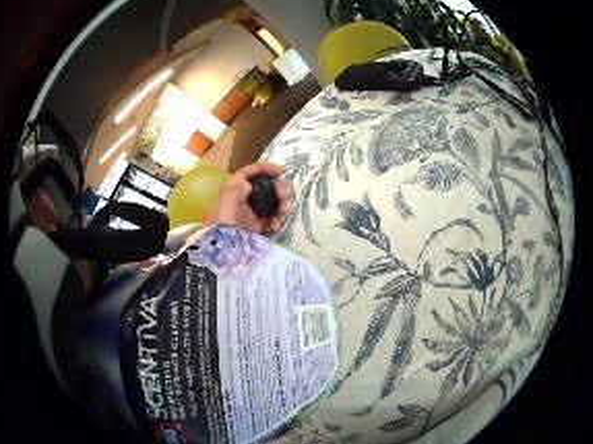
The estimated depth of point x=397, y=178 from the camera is 0.137 m.
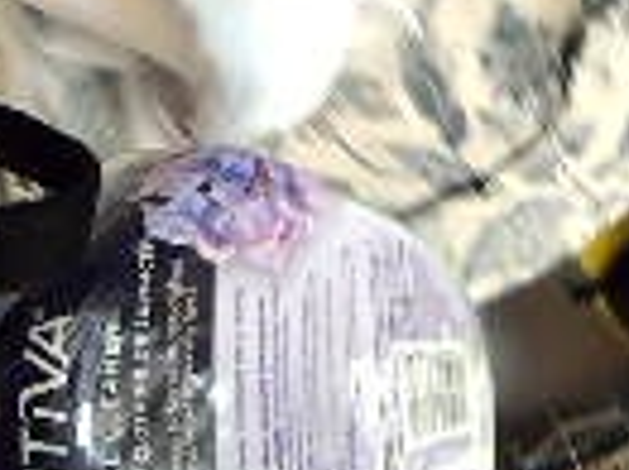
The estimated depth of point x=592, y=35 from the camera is 0.195 m.
